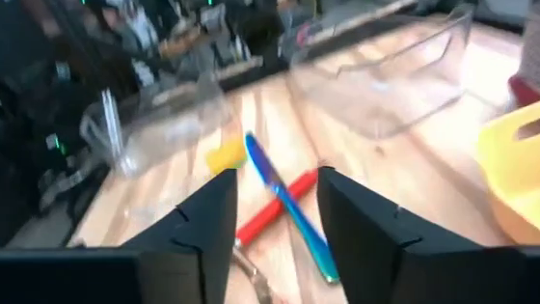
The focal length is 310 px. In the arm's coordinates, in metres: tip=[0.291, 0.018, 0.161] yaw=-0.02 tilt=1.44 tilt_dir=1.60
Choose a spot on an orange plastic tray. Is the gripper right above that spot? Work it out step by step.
Orange plastic tray: pixel (523, 161)
Going straight down, the gripper lands: below the picture
Offset right in the picture ≈ 0.150 m
Offset up in the picture ≈ 0.103 m
Picture right, in the arm's axes = (cos(yaw), sin(yaw)) = (cos(-0.02), sin(-0.02)) = (1.000, -0.020)
Picture up, in the arm's axes = (-sin(yaw), cos(yaw)) = (0.020, 1.000)
Move = offset right × picture right + offset up × picture up = 0.150 × (1.000, -0.020) + 0.103 × (0.020, 1.000) = (0.152, 0.100) m
Goal = tip + move = (0.291, 0.018) + (0.152, 0.100) = (0.443, 0.118) m
Distance to move = √(0.152² + 0.100²) = 0.182 m
Lined up (within 0.02 m)? 0.182 ≥ 0.02, so no
